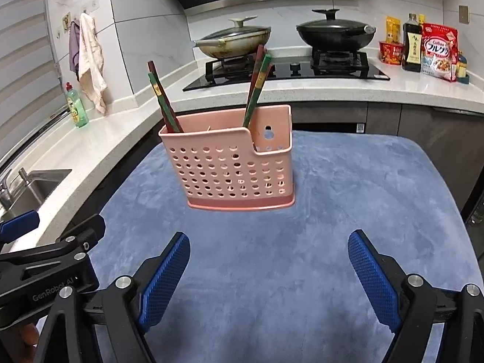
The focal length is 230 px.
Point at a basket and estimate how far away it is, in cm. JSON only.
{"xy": [217, 165], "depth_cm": 31.3}
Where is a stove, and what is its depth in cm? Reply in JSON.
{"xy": [336, 64], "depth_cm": 79.4}
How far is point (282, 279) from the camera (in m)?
0.264
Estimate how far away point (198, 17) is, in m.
0.994
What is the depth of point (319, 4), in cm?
89.4
